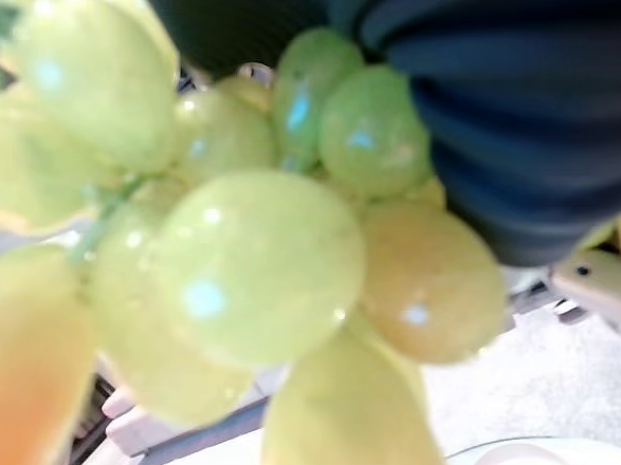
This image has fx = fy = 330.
How far back from the lens is the point at (115, 75)?
6.5 cm.
What's the 3D distance the point at (181, 17) to the point at (315, 336)?
6.2 cm.
Let me know whether the point at (315, 336) is farther from the camera than 2.7 cm. (yes/no)
Yes.
Of the point at (422, 386) and the point at (580, 295), which one is farther from the camera?
The point at (580, 295).
Give me the range from the camera to the point at (65, 305).
8.5 cm.
Estimate, in the real 3D scene, the distance from the point at (422, 386) to the point at (115, 75).
9.3 cm.
